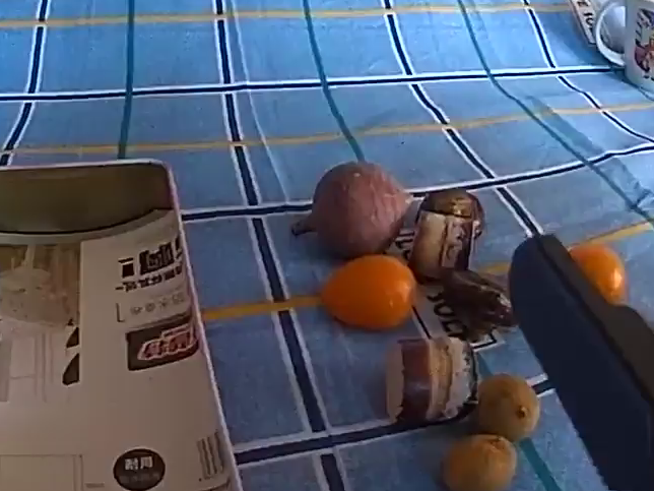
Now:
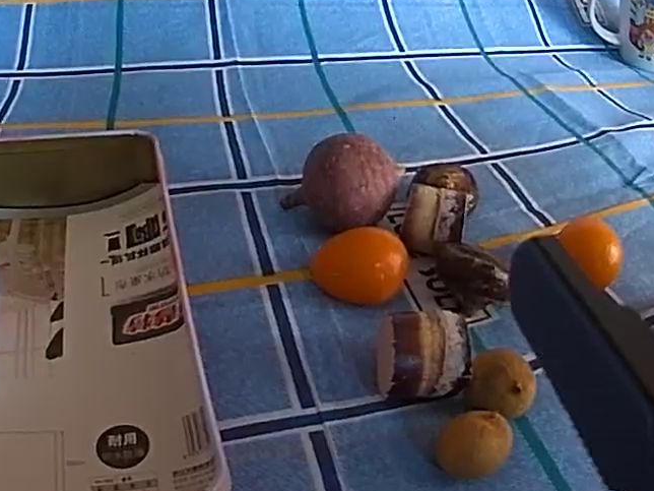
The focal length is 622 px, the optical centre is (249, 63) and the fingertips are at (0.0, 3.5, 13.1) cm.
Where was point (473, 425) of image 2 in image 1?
[479, 449]
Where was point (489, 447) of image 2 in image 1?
[495, 470]
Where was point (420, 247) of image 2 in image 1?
[428, 273]
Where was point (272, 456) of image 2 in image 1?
[285, 479]
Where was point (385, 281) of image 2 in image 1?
[394, 307]
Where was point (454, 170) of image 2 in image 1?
[461, 196]
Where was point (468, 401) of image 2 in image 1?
[474, 425]
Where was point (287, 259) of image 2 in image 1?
[298, 286]
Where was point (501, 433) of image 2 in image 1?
[506, 455]
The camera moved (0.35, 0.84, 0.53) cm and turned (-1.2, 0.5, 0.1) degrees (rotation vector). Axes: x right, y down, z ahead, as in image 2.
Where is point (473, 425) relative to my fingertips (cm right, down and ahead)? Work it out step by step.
Same point in image 1: (479, 449)
Lens distortion: too large to triangulate
Estimated depth ≈ 17.4 cm
Right of the camera ≈ 7.5 cm
Down from the camera ≈ 12.2 cm
From the fingertips = (right, down, depth) − fingertips = (7.5, 12.2, 17.4) − (0.0, 3.5, 13.1) = (7.5, 8.7, 4.3) cm
Between the fingers? no
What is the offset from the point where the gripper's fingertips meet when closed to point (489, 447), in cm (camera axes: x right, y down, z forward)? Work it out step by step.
Same point in image 1: (495, 470)
Lens distortion: too large to triangulate
Estimated depth ≈ 16.7 cm
Right of the camera ≈ 8.0 cm
Down from the camera ≈ 12.8 cm
From the fingertips = (right, down, depth) − fingertips = (8.0, 12.8, 16.7) − (0.0, 3.5, 13.1) = (8.0, 9.3, 3.6) cm
Between the fingers? no
